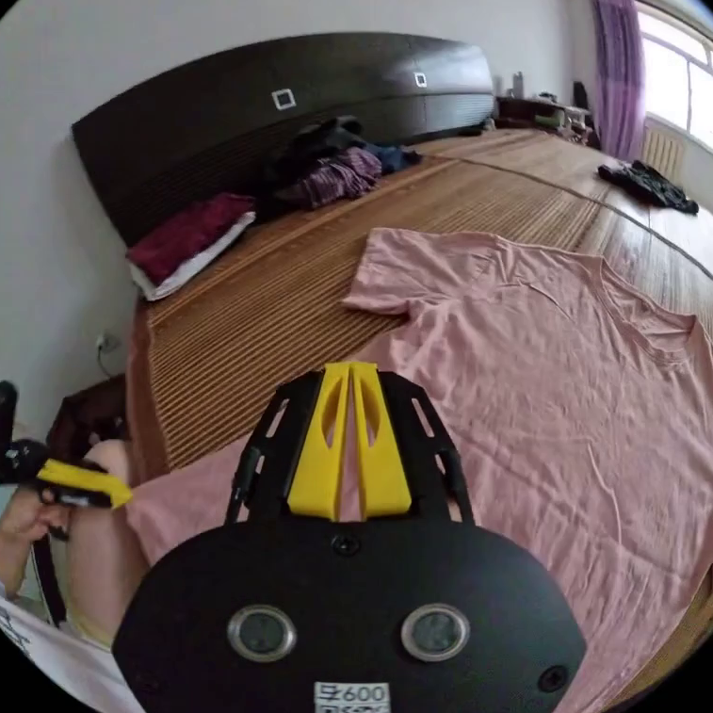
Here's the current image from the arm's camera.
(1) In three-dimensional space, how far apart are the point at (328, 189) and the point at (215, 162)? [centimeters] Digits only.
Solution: 69.3
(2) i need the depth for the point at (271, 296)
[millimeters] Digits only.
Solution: 589
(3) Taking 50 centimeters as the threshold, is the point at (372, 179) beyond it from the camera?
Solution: yes
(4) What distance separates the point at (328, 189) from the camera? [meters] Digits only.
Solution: 0.860
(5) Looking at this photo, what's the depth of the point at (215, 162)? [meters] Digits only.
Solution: 0.975
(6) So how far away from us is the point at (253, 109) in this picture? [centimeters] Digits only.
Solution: 92.1
